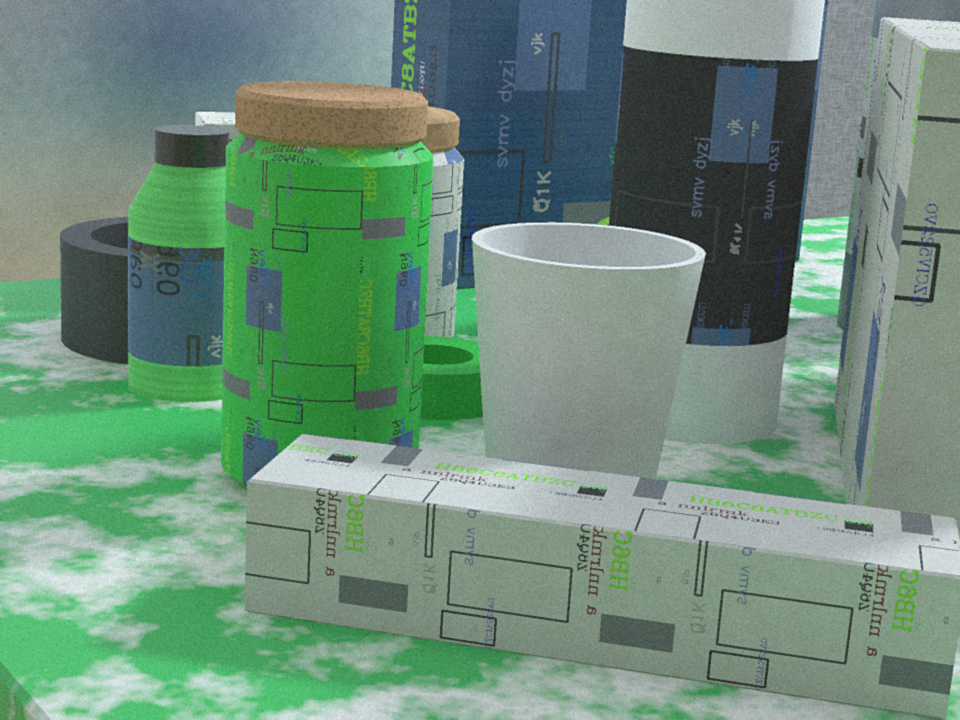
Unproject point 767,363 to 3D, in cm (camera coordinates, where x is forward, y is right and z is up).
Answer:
(62.8, 11.4, -0.1)

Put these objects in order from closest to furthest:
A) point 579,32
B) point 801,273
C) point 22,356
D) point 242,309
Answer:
point 242,309
point 22,356
point 579,32
point 801,273

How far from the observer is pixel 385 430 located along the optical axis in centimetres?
52.9

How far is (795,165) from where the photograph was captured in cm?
61.0

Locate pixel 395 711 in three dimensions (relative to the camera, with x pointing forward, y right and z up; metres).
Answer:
(0.397, -0.021, -0.088)

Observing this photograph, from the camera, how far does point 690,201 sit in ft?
1.973

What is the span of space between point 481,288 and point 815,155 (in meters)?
3.862

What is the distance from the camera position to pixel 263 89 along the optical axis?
0.516m

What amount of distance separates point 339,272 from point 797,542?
17.4cm

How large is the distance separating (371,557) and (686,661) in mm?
90

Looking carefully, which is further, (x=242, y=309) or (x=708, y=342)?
(x=708, y=342)

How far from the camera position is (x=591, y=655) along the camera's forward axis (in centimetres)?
42.7

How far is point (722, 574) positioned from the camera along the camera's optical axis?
16.27 inches

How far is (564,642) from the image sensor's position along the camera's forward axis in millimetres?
428

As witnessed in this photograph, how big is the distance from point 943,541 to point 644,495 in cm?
8.1

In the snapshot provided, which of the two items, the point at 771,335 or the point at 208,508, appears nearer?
the point at 208,508

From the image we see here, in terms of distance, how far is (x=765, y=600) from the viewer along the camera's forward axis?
41.2 cm
